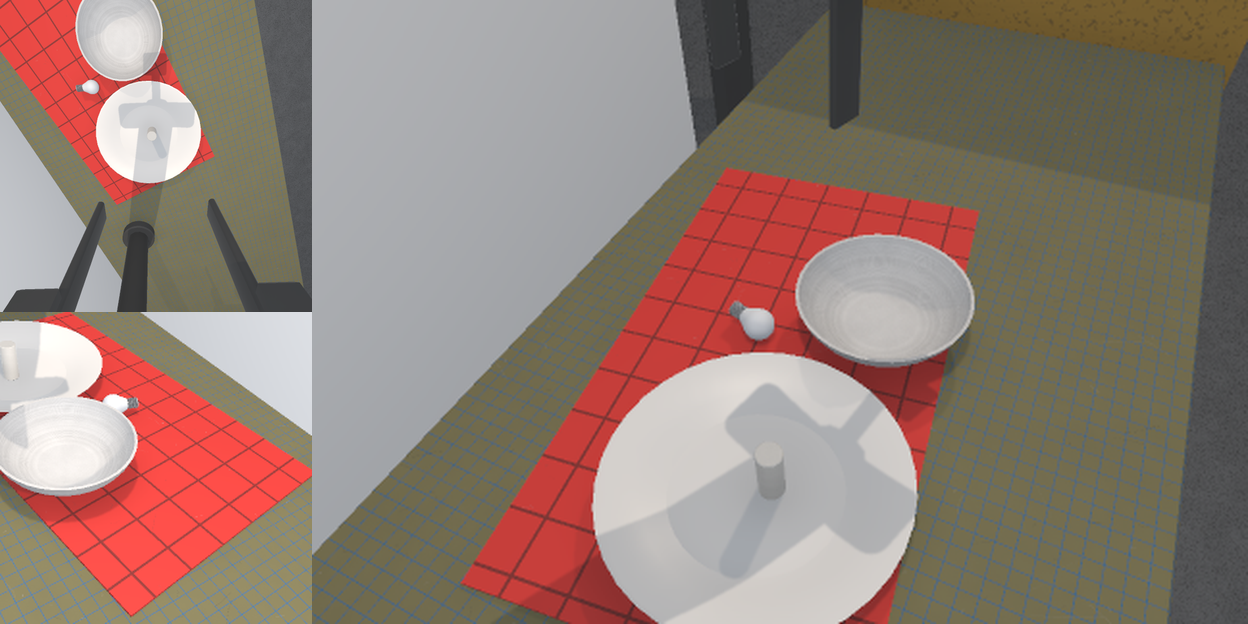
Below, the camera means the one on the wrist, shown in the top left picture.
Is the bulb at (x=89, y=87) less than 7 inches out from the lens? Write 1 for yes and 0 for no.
0
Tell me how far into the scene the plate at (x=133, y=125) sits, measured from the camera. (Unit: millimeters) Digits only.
415
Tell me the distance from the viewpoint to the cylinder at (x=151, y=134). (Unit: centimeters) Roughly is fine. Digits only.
37
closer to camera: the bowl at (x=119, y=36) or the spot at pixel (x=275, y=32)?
bowl at (x=119, y=36)
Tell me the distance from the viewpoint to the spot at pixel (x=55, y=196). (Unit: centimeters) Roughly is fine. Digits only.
90
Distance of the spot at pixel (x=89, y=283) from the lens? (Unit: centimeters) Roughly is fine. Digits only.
90
